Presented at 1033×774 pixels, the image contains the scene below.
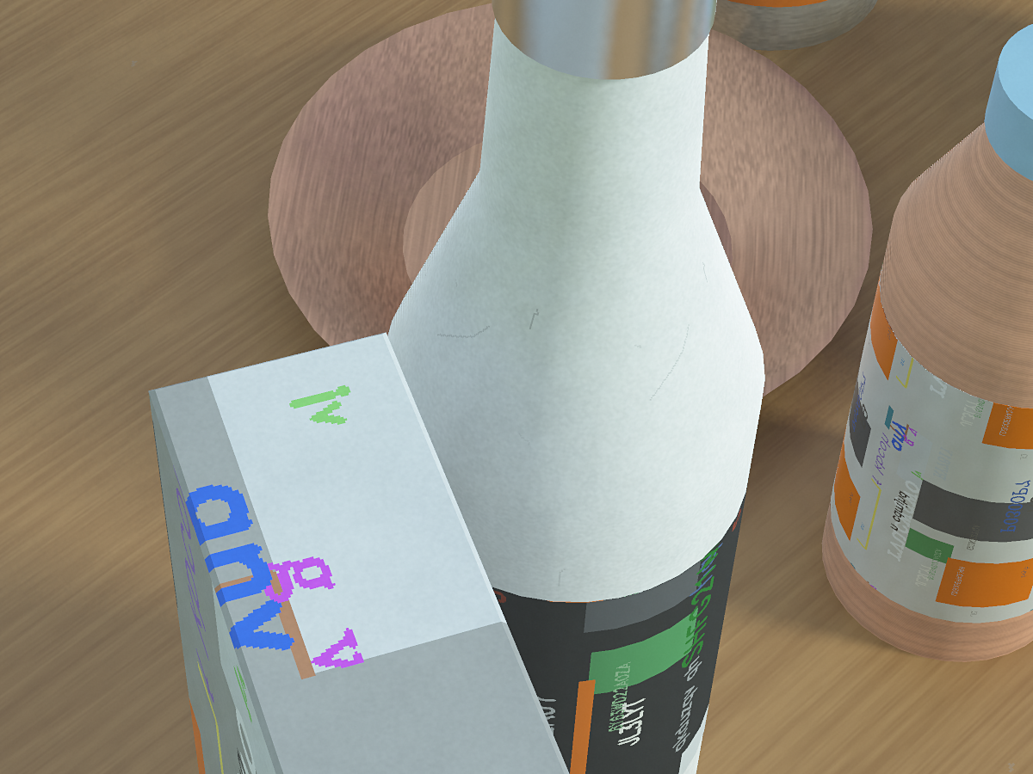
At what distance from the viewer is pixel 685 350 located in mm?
363

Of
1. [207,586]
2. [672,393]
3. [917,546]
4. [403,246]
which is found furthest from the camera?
[403,246]

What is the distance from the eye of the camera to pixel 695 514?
1.255 ft

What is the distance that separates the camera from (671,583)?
1.292 ft

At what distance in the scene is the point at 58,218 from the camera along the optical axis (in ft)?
1.942

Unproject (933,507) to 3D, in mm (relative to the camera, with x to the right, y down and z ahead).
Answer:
(81, 24, 484)

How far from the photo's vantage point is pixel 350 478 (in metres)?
0.336

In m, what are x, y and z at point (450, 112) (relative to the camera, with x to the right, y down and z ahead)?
(-0.016, -0.067, 0.606)

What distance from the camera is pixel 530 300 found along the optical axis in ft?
1.162

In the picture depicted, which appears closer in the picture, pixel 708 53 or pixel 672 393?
pixel 672 393

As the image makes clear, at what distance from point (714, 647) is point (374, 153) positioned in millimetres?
203

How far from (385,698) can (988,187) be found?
17.5 centimetres

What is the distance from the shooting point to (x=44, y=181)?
0.599 metres

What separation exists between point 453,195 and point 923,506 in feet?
0.527

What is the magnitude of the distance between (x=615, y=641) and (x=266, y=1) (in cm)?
29.1

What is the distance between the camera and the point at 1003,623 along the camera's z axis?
0.512m

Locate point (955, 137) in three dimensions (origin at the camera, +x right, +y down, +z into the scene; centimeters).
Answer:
(11.0, -6.2, 61.9)

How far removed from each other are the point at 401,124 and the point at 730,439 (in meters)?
0.241

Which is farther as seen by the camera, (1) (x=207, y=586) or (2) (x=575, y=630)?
(2) (x=575, y=630)

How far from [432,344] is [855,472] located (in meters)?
0.156

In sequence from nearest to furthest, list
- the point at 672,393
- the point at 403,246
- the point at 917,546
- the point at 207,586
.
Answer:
the point at 207,586 < the point at 672,393 < the point at 917,546 < the point at 403,246

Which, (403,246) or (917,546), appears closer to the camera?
(917,546)

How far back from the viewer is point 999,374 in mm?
449
